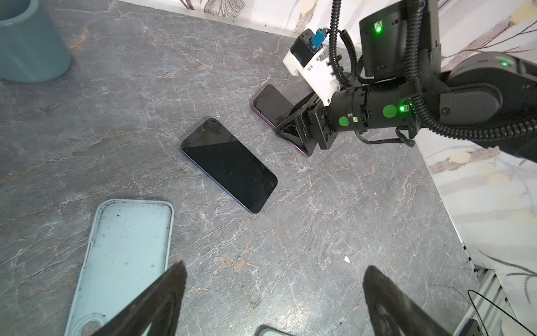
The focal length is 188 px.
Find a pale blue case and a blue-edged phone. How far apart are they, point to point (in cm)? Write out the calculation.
Pale blue case: pixel (125, 247), depth ≈ 20.8 cm
Blue-edged phone: pixel (229, 166), depth ≈ 28.5 cm
Offset in the image plane ≈ 13.0 cm
Depth offset = 28.5 - 20.8 = 7.7 cm
Total distance = sqrt(offset in the image plane^2 + depth offset^2) = sqrt(13.0^2 + 7.7^2) = 15.1 cm
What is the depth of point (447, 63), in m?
0.57
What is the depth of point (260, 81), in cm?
37.5
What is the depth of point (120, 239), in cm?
20.9
